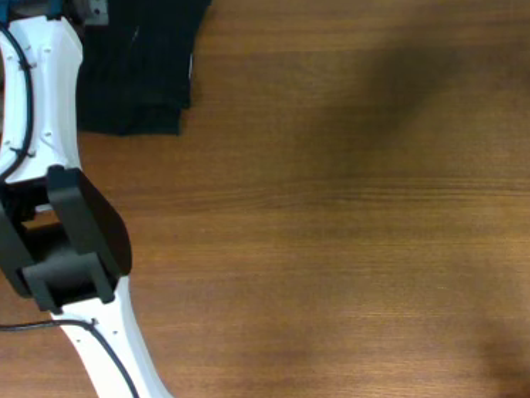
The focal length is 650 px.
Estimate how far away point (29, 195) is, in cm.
54.7
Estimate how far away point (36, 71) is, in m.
0.58
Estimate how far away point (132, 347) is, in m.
0.63
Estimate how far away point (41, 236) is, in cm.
56.7
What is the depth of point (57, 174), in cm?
52.6
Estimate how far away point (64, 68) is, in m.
0.61
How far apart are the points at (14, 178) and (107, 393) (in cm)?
23.4
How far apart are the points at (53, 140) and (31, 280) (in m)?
0.12
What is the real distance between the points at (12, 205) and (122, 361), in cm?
18.0
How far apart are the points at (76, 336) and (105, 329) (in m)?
0.03
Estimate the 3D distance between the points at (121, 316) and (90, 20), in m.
0.40
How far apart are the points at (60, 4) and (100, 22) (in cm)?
20.4
